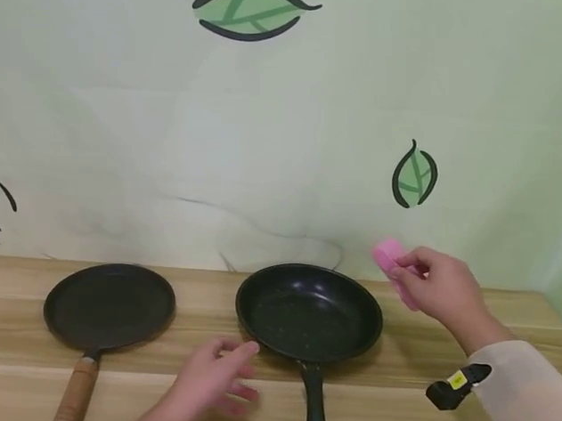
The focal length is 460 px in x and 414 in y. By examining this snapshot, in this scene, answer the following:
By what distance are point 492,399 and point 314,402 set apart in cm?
17.9

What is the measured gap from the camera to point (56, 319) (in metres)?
0.620

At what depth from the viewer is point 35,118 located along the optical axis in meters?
0.601

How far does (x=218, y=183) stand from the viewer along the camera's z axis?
687 mm

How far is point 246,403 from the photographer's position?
21.08 inches

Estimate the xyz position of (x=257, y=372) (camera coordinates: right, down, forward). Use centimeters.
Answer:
(-3.1, 24.0, 59.6)

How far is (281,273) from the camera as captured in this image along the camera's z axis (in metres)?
0.735

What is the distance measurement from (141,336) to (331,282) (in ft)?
0.996

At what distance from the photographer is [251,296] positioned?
2.378 feet

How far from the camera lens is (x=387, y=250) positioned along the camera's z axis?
639 mm

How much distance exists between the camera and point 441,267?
0.573m

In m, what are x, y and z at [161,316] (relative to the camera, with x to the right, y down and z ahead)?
(-0.178, 0.175, 0.659)

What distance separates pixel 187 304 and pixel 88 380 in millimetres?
200

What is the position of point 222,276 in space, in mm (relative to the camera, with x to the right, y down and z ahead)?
(-100, 126, 775)

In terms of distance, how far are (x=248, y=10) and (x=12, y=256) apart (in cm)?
57.5

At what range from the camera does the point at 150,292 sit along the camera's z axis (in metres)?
0.699

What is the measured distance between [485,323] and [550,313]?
358 mm
